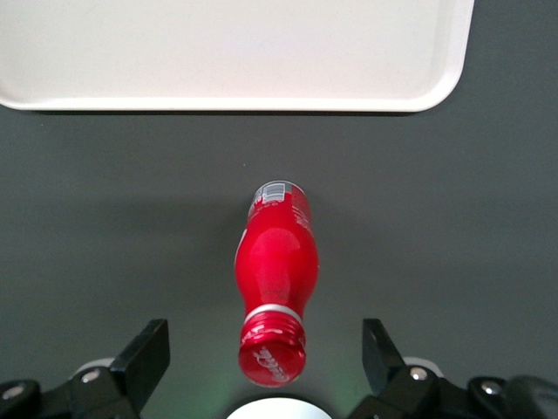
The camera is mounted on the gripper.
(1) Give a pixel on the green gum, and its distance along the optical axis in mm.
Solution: Not in this picture
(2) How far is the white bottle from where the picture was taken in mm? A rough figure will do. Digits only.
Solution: Not found
(3) Give a pixel on the bottle, and its distance along the optical axis in mm.
Solution: <276, 266>, 179 mm
